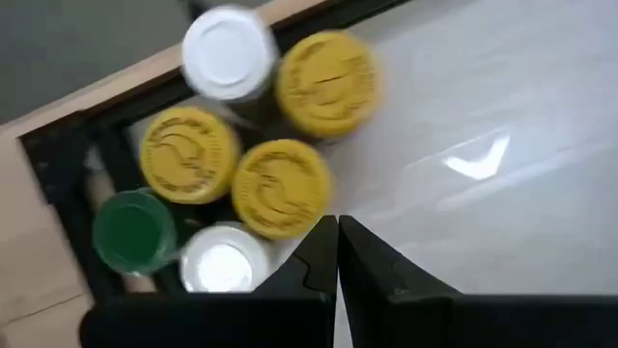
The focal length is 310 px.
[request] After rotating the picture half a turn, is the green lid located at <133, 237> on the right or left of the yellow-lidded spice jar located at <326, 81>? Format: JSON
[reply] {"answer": "right"}
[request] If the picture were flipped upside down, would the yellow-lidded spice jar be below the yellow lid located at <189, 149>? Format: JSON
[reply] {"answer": "yes"}
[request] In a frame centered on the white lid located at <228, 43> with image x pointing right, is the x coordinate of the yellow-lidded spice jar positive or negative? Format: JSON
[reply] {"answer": "positive"}
